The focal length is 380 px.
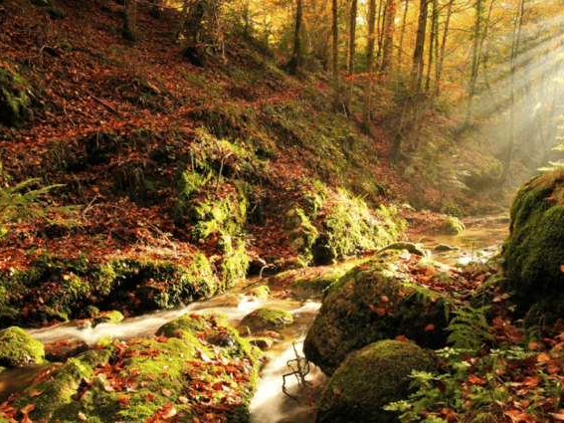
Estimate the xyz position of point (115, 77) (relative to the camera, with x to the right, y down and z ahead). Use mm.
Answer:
(-5403, -4372, 12408)

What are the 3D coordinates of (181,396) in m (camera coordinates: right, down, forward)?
(-0.98, 1.80, 3.69)

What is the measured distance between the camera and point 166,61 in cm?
1560

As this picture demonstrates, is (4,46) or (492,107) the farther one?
(492,107)

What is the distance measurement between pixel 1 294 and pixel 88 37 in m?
12.0

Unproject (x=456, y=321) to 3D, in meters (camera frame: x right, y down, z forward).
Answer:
(1.73, 1.10, 3.70)

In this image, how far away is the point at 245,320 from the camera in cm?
645

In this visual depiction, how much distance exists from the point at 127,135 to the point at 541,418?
9.87 m

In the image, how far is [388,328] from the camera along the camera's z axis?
417 cm

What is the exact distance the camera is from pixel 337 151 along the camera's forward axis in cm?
1645

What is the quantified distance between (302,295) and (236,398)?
4.01 metres

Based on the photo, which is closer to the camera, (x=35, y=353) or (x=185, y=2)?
(x=35, y=353)

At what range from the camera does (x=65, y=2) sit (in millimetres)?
15953

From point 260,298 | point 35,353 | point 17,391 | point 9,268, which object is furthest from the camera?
point 260,298

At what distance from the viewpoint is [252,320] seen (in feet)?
21.0

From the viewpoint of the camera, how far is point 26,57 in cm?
1105

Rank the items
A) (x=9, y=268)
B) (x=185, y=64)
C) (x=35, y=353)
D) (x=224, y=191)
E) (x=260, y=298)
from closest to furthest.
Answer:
(x=35, y=353) → (x=9, y=268) → (x=260, y=298) → (x=224, y=191) → (x=185, y=64)

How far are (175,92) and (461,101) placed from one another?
24.4m

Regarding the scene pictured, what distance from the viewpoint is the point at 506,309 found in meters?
3.90

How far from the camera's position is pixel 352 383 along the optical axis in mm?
3223

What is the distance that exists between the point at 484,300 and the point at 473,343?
95 cm

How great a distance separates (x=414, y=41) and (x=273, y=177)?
22.7 m

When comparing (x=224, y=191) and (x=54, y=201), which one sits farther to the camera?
(x=224, y=191)
